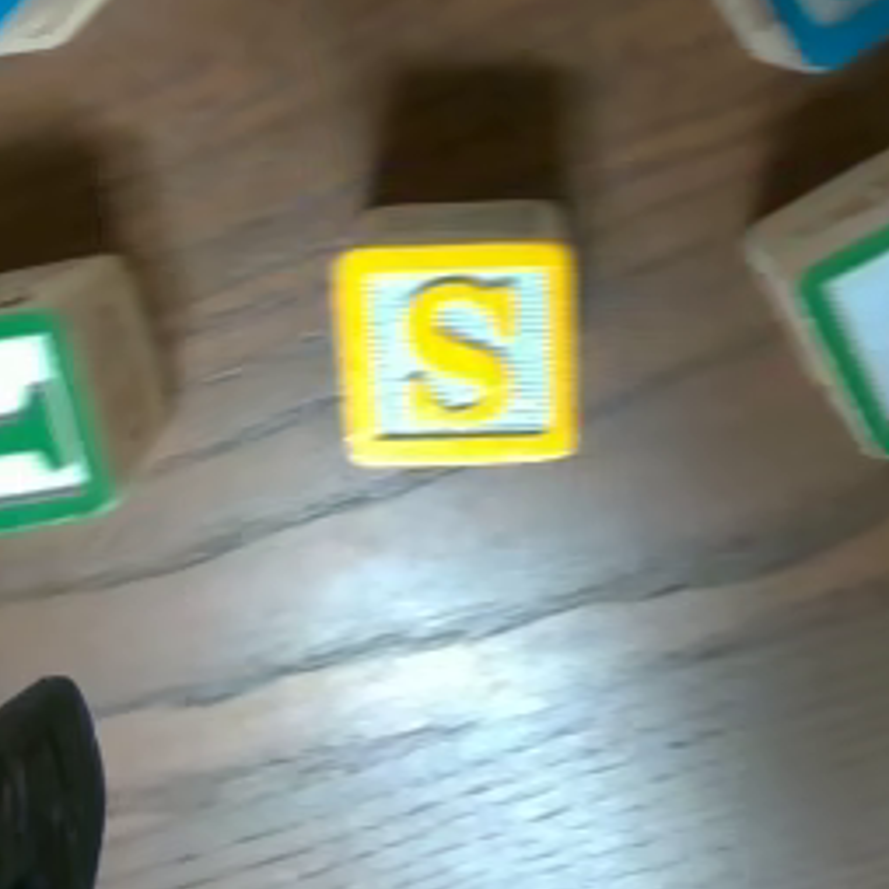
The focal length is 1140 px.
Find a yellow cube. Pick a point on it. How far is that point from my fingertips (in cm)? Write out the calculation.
Where the fingertips would meet: pixel (508, 755), depth ~ 9.5 cm
Yellow cube: pixel (456, 271), depth ~ 14.5 cm
Forward = object depth - fingertip depth = 14.5 - 9.5 = 5.0 cm
Right of the fingertips ~ -0.7 cm
Down from the fingertips ~ -4.3 cm
Total distance = sqrt(forward**2 + right**2 + down**2) = sqrt(5.0**2 + (-0.7)**2 + (-4.3)**2) = 6.6 cm
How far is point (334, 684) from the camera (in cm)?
19.6
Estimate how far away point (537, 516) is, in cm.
18.8
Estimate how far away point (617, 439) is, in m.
0.18
